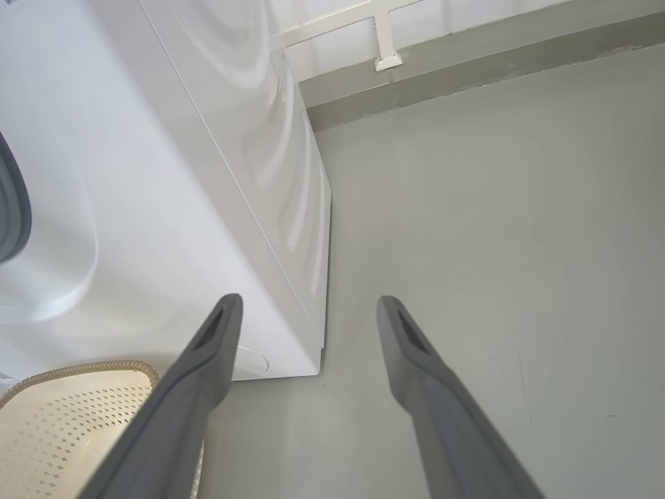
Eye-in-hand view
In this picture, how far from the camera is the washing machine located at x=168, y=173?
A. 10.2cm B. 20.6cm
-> B. 20.6cm
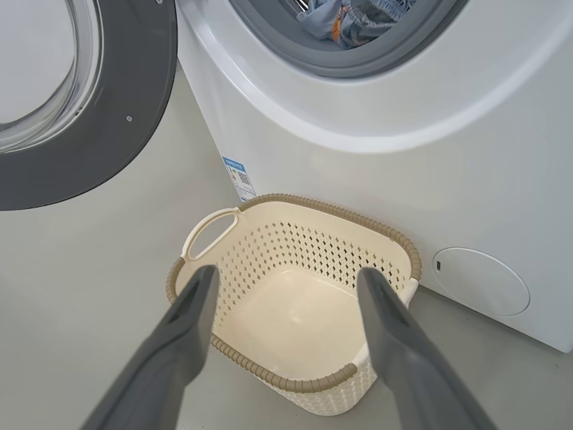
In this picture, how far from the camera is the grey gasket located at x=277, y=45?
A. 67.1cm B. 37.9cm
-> B. 37.9cm
